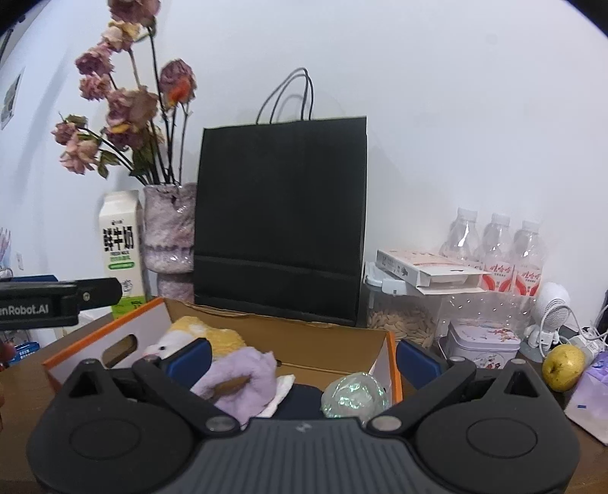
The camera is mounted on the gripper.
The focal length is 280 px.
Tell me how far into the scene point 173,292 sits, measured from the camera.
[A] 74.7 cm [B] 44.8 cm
B
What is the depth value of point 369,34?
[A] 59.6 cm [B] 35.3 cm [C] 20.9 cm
B
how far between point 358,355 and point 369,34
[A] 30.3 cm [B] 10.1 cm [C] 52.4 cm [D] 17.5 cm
C
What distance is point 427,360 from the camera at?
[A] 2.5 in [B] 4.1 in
B
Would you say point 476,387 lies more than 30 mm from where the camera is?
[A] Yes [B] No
A
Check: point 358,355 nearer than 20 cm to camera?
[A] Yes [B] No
B
